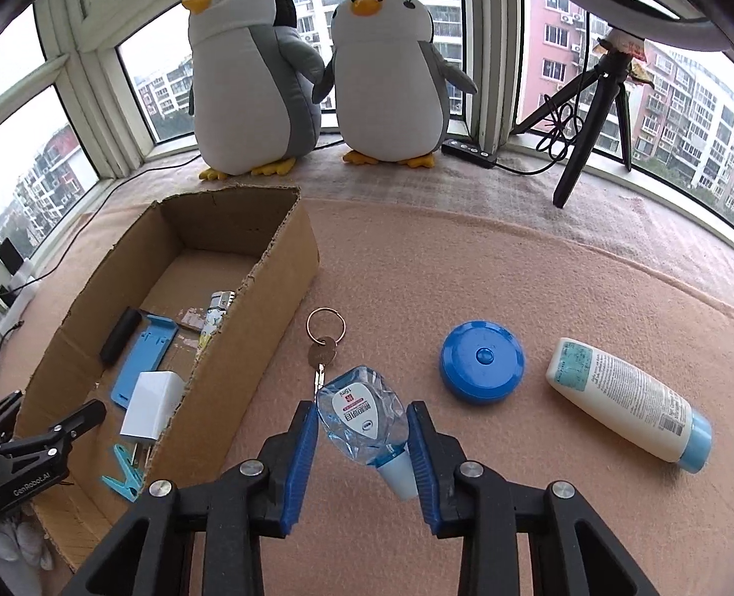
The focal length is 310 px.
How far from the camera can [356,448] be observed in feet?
0.324

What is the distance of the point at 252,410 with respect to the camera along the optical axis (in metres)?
0.173

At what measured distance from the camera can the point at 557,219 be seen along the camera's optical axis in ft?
0.869

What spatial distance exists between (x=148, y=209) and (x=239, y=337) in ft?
0.627

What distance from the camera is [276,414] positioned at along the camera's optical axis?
171mm

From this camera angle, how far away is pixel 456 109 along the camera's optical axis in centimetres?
37.0

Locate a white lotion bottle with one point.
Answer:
(625, 400)

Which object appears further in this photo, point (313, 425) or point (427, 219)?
point (427, 219)

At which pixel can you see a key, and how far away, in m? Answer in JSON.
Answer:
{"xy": [323, 354], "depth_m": 0.190}

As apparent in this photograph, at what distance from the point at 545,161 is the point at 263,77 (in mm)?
360

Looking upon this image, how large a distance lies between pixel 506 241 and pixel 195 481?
280 millimetres

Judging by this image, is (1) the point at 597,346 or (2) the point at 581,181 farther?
(2) the point at 581,181

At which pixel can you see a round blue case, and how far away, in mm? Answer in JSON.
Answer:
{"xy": [482, 370], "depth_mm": 163}

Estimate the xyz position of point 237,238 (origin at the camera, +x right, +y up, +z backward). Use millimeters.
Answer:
(-108, 52, -244)

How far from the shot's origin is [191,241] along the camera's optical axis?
26.4 cm

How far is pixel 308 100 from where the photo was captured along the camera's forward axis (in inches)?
12.56

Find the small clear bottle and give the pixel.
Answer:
[364,416]

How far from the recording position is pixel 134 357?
7.67 inches

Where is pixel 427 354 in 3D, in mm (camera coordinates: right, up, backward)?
(37, -35, -187)

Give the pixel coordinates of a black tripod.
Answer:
[590, 116]

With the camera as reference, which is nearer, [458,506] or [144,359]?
[458,506]

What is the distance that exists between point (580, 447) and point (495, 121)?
0.351m
